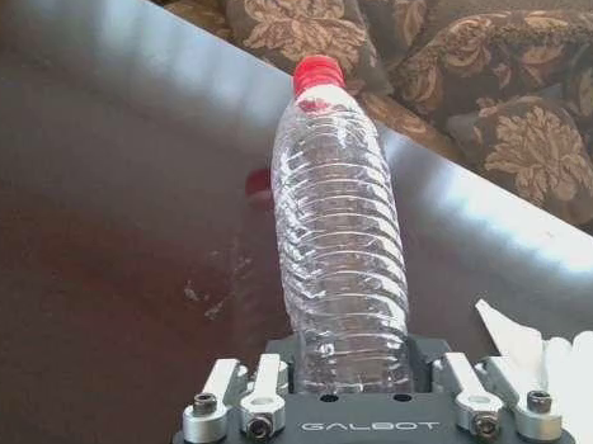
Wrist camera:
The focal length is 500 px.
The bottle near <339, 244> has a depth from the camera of 0.24 m.
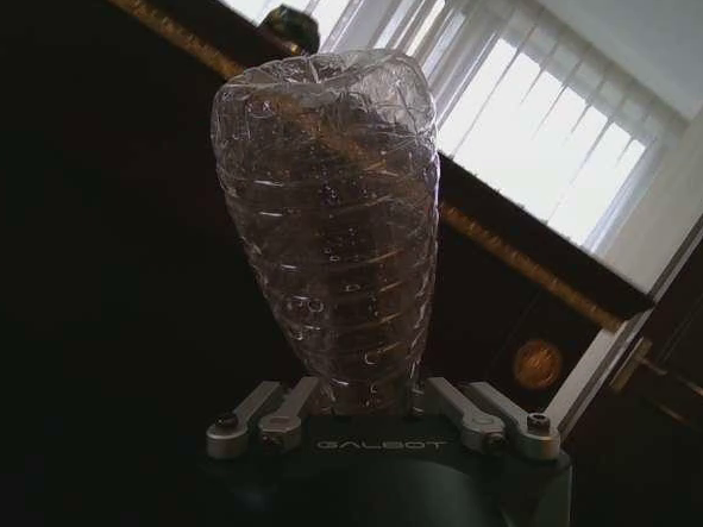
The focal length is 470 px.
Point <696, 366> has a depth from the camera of 1.81 m.
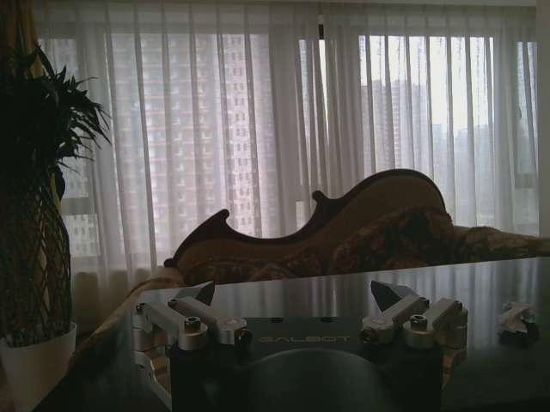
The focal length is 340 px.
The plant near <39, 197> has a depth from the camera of 1.67 m.
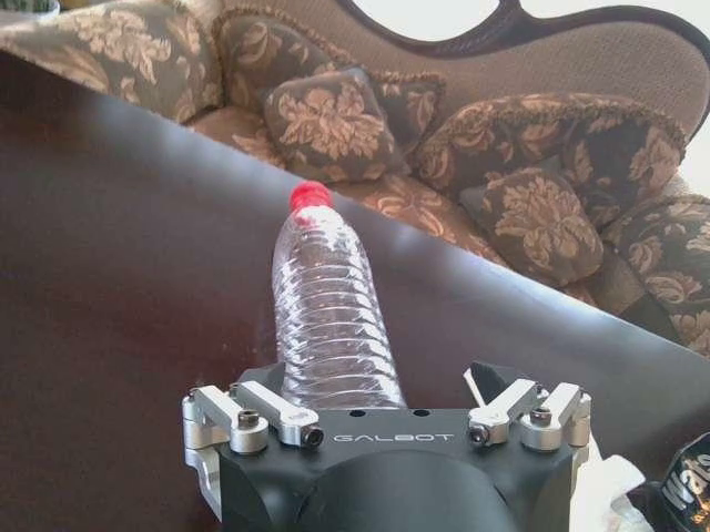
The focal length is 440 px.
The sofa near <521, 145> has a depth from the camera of 1.30 m.
